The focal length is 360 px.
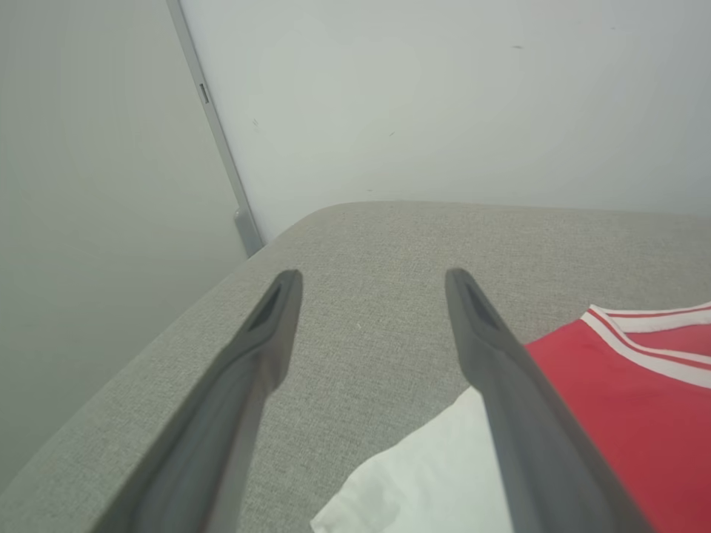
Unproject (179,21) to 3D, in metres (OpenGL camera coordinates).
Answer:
(-0.333, 0.465, -0.682)

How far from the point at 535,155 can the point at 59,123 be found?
732 mm

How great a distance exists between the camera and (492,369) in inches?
2.84

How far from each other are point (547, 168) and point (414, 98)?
0.249 meters

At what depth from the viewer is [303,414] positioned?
0.781ft

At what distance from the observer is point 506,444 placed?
6.2 centimetres

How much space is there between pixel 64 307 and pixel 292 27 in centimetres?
59.6

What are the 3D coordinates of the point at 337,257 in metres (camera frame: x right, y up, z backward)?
(-0.019, 0.009, -0.394)

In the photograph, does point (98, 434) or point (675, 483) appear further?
point (98, 434)

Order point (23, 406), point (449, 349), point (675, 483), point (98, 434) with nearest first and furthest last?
point (675, 483)
point (449, 349)
point (98, 434)
point (23, 406)

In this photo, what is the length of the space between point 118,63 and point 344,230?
0.506 m

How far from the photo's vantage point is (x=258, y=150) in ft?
2.667

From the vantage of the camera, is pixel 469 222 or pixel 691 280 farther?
pixel 469 222

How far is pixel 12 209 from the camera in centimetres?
51.8

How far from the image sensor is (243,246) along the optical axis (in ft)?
3.070

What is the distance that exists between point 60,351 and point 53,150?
31.1 cm

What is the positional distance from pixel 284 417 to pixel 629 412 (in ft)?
0.668

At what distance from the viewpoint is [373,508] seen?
7.29 inches

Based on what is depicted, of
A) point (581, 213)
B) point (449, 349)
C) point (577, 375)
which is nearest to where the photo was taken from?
point (577, 375)

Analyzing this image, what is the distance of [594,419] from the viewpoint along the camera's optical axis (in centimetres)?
18.7

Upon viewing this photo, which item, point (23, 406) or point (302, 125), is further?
point (302, 125)

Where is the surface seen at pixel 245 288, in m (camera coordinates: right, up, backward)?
(-0.114, -0.023, -0.390)

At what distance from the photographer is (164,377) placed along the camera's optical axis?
0.997 feet
